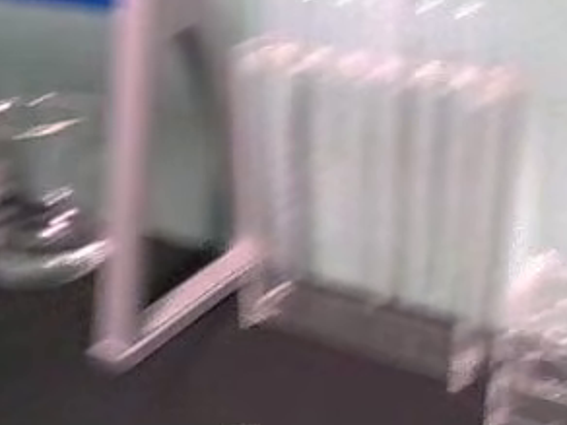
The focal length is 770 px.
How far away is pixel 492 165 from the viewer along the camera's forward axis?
1.492ft

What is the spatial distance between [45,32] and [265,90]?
26.5 centimetres

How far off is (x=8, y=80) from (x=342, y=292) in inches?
14.06

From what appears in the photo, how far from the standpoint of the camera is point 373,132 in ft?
1.623

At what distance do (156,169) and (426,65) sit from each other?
0.286 metres

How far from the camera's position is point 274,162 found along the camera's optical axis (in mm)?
487

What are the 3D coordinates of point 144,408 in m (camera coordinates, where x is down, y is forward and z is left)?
(0.109, 0.438, 0.076)

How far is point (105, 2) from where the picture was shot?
451mm

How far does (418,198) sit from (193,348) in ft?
0.564

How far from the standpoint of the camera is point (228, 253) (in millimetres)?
577

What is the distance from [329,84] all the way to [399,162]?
6.9cm

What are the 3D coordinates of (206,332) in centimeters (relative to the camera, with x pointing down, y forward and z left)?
(7.8, 50.6, 4.8)

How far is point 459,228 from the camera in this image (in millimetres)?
486

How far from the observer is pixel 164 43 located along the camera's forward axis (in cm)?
44.4

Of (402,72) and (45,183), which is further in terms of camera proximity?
(45,183)

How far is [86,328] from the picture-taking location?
516 millimetres

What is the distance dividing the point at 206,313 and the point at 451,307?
0.545 ft

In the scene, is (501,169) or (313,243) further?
(313,243)

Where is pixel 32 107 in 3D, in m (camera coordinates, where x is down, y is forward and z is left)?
(-0.079, 0.601, 0.187)

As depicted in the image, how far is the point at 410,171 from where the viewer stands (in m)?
0.491
